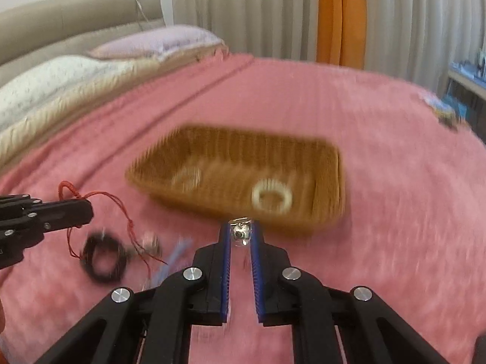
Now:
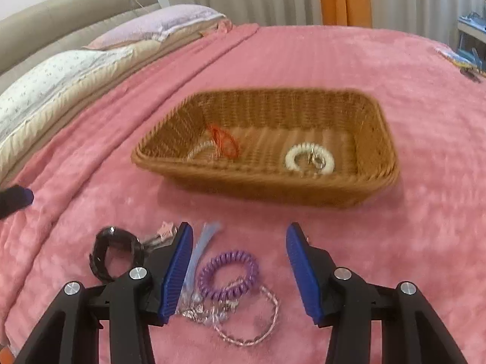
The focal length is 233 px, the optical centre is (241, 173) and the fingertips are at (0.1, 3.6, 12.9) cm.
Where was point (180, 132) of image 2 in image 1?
[168, 157]
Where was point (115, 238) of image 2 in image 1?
[104, 241]
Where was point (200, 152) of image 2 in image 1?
[182, 179]
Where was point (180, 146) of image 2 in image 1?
[166, 170]
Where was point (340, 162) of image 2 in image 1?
[298, 201]
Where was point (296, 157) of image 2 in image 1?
[261, 194]
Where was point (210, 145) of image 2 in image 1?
[191, 175]
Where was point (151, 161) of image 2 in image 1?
[141, 179]
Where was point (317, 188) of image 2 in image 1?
[273, 222]
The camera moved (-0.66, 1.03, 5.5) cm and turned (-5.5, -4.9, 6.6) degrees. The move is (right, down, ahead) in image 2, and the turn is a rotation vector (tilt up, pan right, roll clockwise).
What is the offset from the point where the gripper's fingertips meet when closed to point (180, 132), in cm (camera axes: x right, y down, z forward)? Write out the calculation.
In image 1: (168, 157)
Lens distortion: too large to triangulate
Depth ≈ 32.8 cm
Right of the camera ≈ -8.9 cm
Down from the camera ≈ -6.0 cm
Offset = (right, down, depth) - fingertips = (-8.9, -6.0, 32.8) - (0.1, 3.6, 12.9) = (-9.0, -9.6, 19.9) cm
Would closing now pinch that exact spot? no
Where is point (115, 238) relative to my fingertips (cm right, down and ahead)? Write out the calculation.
In image 1: (104, 241)
Lens distortion: too large to triangulate
Depth ≈ 21.6 cm
Right of the camera ≈ -13.4 cm
Down from the camera ≈ 7.0 cm
Offset = (right, down, depth) - fingertips = (-13.4, 7.0, 21.6) - (0.1, 3.6, 12.9) = (-13.5, 3.4, 8.7) cm
Would closing now pinch that exact spot? no
